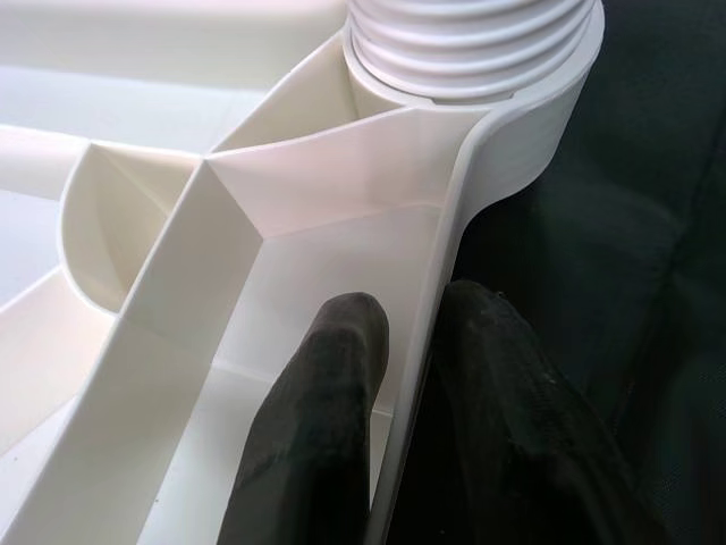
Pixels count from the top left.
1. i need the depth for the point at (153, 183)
Roughly 6 inches.
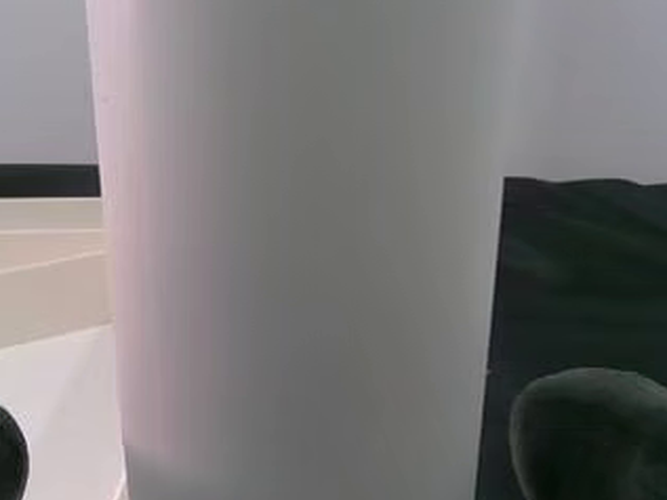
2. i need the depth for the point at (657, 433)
Roughly 3 inches.
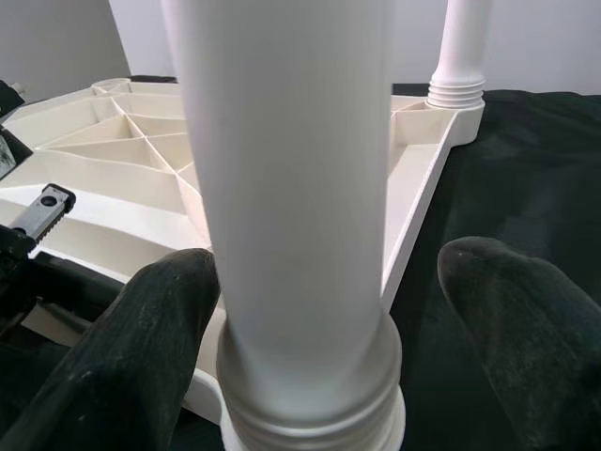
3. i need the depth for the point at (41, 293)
Roughly 6 inches.
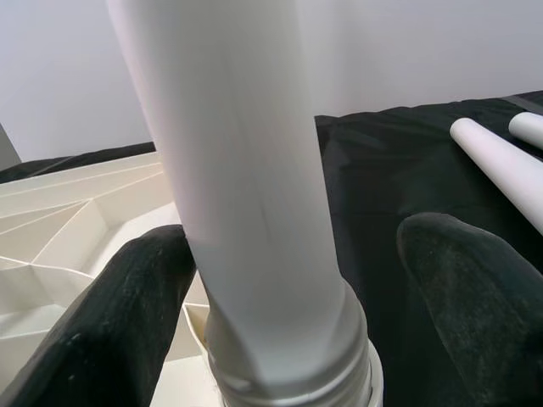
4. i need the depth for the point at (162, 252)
Roughly 3 inches.
